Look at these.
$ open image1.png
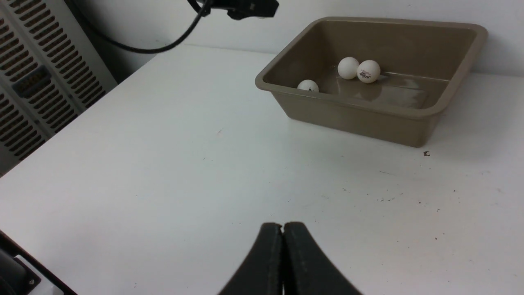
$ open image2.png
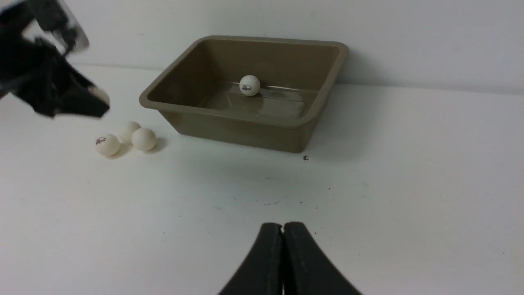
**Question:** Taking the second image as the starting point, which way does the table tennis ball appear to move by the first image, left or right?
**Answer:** right

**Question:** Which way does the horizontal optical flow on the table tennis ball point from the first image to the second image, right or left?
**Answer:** left

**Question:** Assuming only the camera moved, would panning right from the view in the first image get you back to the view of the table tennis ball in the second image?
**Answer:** yes

